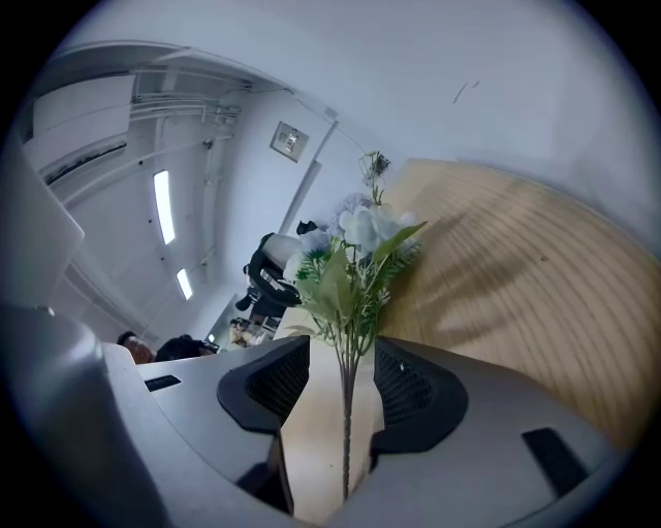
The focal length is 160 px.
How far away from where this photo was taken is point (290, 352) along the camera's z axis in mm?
79

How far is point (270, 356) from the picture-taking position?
7.0cm

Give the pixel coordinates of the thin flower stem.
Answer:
(346, 414)

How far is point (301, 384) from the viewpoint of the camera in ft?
0.277

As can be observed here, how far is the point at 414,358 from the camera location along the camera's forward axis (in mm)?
67

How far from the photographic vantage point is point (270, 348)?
78 millimetres

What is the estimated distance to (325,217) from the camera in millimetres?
2730

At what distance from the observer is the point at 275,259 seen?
1.226ft

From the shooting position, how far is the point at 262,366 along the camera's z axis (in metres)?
0.060

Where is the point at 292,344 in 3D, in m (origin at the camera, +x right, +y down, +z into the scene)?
(-0.025, 0.051, 0.086)

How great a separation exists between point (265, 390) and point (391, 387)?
0.238ft

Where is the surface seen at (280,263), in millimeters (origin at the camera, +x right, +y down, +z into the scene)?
(-133, 5, 372)
